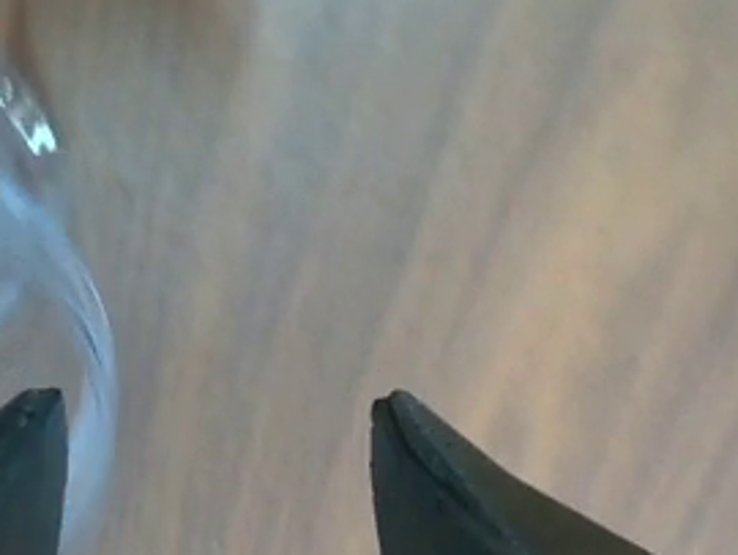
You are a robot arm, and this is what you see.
**What's the distance to the surface at x=209, y=255 from the camera position?**
~205 mm.

**The surface at x=542, y=392 — depth?**
~255 mm.

**Depth-wise, how much farther is the surface at x=616, y=395 than the surface at x=288, y=45?**
~79 mm.

**Is the gap between the camera and the surface at x=129, y=247 smaller than 500 mm? Return a boolean.**
True

**How far does the surface at x=94, y=91 lie from the point of view of this shot?**
~178 mm.

**Please tell me the depth of the surface at x=47, y=80 as seen from the camera.**
~174 mm.

